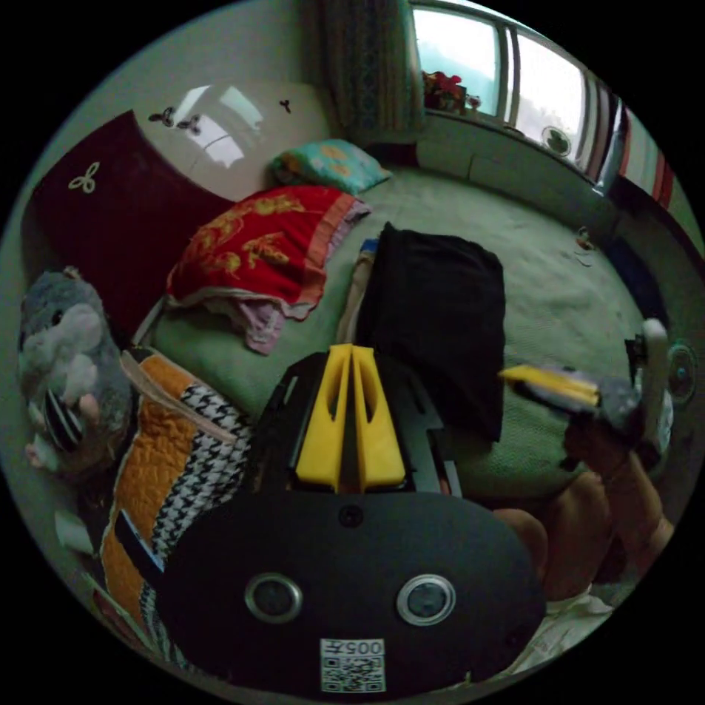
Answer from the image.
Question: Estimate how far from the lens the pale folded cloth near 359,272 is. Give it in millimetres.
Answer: About 499 mm.

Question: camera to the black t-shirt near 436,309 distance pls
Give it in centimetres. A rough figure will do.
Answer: About 41 cm.

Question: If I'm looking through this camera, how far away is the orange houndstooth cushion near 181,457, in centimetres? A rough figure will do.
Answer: About 33 cm.

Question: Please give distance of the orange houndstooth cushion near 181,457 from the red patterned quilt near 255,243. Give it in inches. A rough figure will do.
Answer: About 23 in.

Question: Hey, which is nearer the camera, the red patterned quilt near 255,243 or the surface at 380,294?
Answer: The surface at 380,294.

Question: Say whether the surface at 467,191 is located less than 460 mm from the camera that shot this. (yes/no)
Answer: No.

